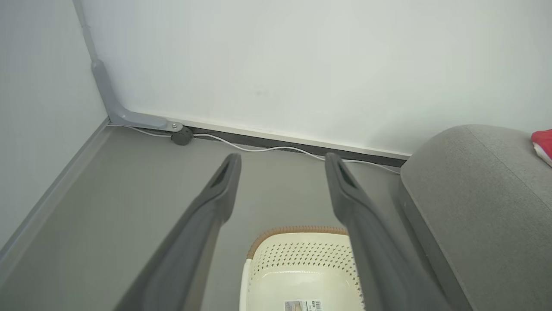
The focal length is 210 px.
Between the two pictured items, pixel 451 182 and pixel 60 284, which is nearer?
pixel 60 284

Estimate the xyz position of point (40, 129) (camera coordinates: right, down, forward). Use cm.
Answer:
(-40.3, -3.5, 34.1)

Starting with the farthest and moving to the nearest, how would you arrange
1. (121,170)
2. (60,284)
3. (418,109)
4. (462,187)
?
(418,109) > (121,170) > (462,187) > (60,284)

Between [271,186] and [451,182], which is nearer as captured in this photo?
[451,182]

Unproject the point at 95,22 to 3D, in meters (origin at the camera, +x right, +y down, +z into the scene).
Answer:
(-0.370, -0.261, 0.412)

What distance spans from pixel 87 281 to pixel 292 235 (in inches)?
14.32

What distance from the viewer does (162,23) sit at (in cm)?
42.6

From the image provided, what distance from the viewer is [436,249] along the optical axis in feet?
1.466

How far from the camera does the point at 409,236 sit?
557mm

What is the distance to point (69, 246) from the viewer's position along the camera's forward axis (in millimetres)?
372

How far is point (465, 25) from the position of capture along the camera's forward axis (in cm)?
44.9

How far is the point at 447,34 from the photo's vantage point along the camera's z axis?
0.462m

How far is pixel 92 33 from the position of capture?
42.5 centimetres

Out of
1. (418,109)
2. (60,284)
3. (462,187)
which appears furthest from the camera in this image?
(418,109)

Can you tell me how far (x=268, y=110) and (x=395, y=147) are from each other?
1.501ft

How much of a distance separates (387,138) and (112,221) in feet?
2.521

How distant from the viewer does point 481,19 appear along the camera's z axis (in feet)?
1.442

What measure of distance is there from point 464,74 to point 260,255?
2.187 feet

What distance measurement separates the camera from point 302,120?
2.032 feet

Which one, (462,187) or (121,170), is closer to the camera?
(462,187)

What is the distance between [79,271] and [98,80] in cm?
39.1

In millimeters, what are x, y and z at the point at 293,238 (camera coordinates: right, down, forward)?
(32, 157, 369)

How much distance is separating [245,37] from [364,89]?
1.073 ft
